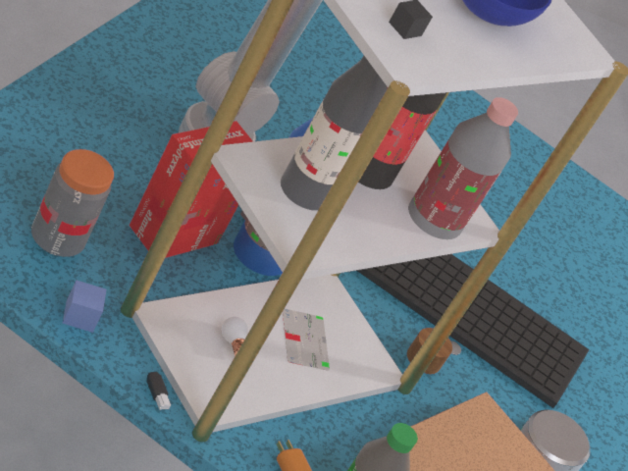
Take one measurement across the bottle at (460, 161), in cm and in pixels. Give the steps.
Actual span ~ 6.3 cm
Opposite edges: (442, 150), (492, 182)
Apparent span = sqrt((492 - 442)**2 + (182 - 150)**2) = 59 px
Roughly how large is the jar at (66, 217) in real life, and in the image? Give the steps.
Actual span ~ 13.1 cm
Opposite edges: (51, 253), (94, 152)
Apparent span = sqrt((94 - 51)**2 + (253 - 152)**2) = 110 px
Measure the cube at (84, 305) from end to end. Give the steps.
Actual span ~ 5.0 cm
Opposite edges: (78, 327), (91, 284)
Apparent span = sqrt((91 - 78)**2 + (327 - 284)**2) = 45 px
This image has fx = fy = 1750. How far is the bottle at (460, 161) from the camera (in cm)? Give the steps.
Depth = focal length * actual span / apparent span = 1750 * 6.3 / 59 = 186.9 cm
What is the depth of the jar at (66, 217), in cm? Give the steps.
Depth = focal length * actual span / apparent span = 1750 * 13.1 / 110 = 208.4 cm
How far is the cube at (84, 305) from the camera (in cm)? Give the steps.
Depth = focal length * actual span / apparent span = 1750 * 5.0 / 45 = 194.4 cm
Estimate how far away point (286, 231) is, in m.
1.808
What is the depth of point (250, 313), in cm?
208.6
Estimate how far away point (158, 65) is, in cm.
236.8
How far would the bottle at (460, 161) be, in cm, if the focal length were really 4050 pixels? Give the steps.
Depth = focal length * actual span / apparent span = 4050 * 6.3 / 59 = 432.5 cm
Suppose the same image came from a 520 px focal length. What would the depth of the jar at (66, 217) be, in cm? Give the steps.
Depth = focal length * actual span / apparent span = 520 * 13.1 / 110 = 61.9 cm
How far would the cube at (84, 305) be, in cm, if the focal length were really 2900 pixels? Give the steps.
Depth = focal length * actual span / apparent span = 2900 * 5.0 / 45 = 322.2 cm
